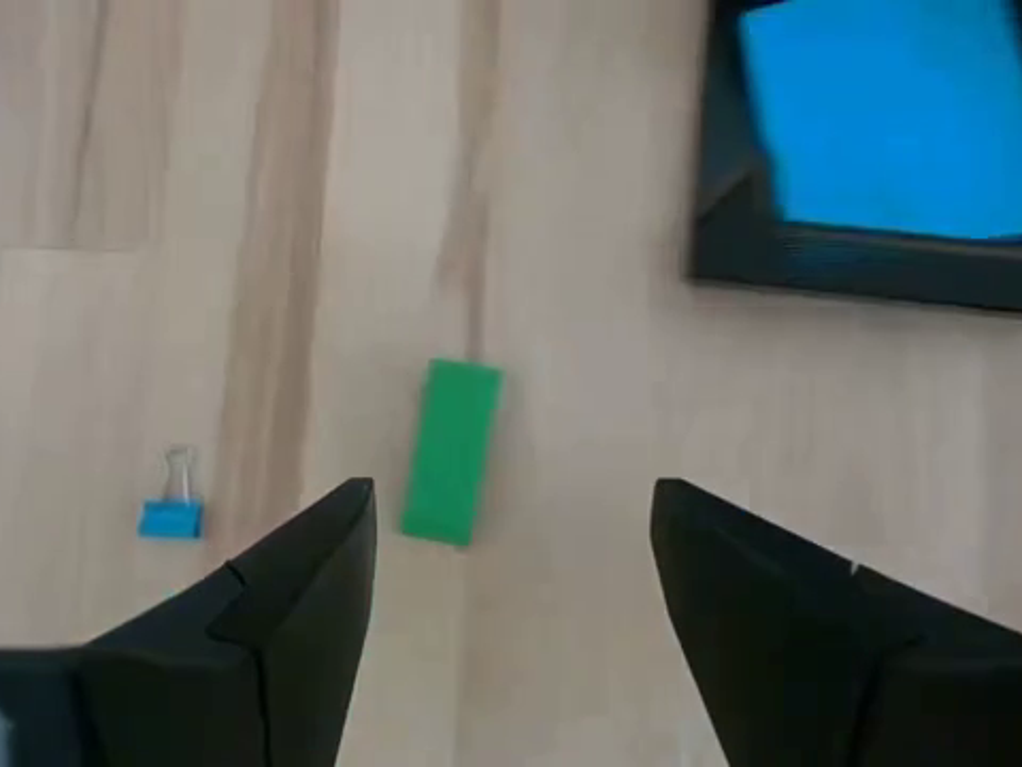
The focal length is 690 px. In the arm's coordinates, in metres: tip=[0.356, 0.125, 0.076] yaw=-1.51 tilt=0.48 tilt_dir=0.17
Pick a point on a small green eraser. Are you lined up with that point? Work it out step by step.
Small green eraser: at (448, 450)
Spot straight below the gripper: (501, 488)
Gap right in the image ~ -0.014 m
Gap up in the image ~ 0.010 m
Image right, in the arm's axes = (cos(yaw), sin(yaw)) = (cos(-1.51), sin(-1.51)) = (0.061, -0.998)
Image up, in the arm's axes = (-sin(yaw), cos(yaw)) = (0.998, 0.061)
Move = gap right * image right + gap up * image up = -0.014 * (0.061, -0.998) + 0.010 * (0.998, 0.061) = (0.009, 0.015) m
Goal = tip + move = (0.356, 0.125) + (0.009, 0.015) = (0.365, 0.140) m
Distance to move = sqrt(0.009**2 + 0.015**2) = 0.017 m
Lined up (within 0.02 m)? 0.017 < 0.02, so yes
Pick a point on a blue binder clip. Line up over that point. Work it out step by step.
Blue binder clip: at (171, 512)
Spot straight below the gripper: (501, 488)
Gap right in the image ~ -0.092 m
Gap up in the image ~ -0.007 m
Image right, in the arm's axes = (cos(yaw), sin(yaw)) = (cos(-1.51), sin(-1.51)) = (0.061, -0.998)
Image up, in the arm's axes = (-sin(yaw), cos(yaw)) = (0.998, 0.061)
Move = gap right * image right + gap up * image up = -0.092 * (0.061, -0.998) + (-0.007) * (0.998, 0.061) = (-0.013, 0.091) m
Goal = tip + move = (0.356, 0.125) + (-0.013, 0.091) = (0.343, 0.216) m
Distance to move = sqrt((-0.013)**2 + 0.091**2) = 0.092 m
Lined up already (within 0.02 m)? 0.092 >= 0.02, so no
